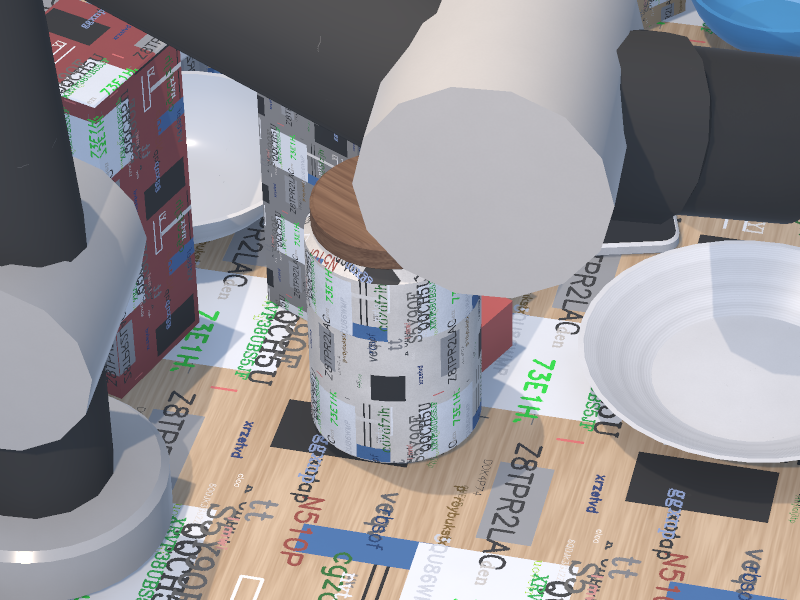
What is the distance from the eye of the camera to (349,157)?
5.364ft

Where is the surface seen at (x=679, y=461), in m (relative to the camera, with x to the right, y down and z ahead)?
(0.142, 0.082, 1.641)

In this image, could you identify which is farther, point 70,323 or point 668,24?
point 668,24

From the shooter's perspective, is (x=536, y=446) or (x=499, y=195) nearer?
(x=499, y=195)

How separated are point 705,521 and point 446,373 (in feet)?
0.488

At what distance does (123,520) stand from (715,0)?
577 mm

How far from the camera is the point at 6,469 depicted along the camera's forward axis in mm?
1546

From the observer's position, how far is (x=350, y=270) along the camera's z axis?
1566mm

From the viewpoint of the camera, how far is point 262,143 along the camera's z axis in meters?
1.679

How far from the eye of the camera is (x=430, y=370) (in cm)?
160.0

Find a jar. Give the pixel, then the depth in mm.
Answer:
(383,340), 1584 mm

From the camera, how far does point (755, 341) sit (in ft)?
5.602

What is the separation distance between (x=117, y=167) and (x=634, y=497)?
308 millimetres

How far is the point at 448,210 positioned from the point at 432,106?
1.89 inches

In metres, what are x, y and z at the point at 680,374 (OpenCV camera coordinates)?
(0.147, 0.039, 1.687)

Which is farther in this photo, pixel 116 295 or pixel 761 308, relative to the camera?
pixel 761 308

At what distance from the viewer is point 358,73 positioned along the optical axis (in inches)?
48.55

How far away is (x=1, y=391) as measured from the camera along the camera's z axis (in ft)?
4.894
